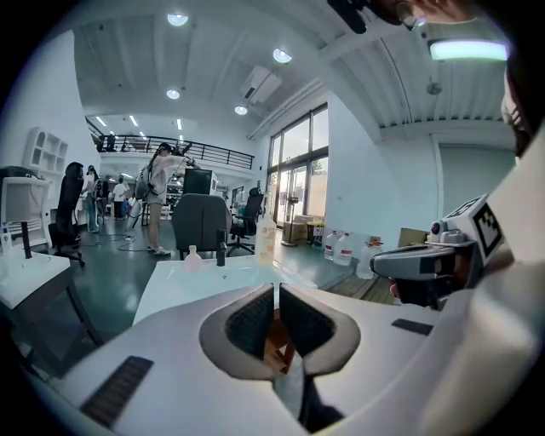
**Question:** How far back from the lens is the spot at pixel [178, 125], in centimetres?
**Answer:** around 426.0 centimetres

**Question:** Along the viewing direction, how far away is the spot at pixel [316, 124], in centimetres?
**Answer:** around 360.8 centimetres

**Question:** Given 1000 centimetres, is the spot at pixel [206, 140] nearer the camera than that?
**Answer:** yes

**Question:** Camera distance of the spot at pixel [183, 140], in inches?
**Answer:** around 179.4 inches

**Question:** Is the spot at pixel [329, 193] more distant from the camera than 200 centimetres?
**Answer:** yes

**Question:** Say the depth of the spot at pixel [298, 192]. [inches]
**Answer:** around 168.6 inches

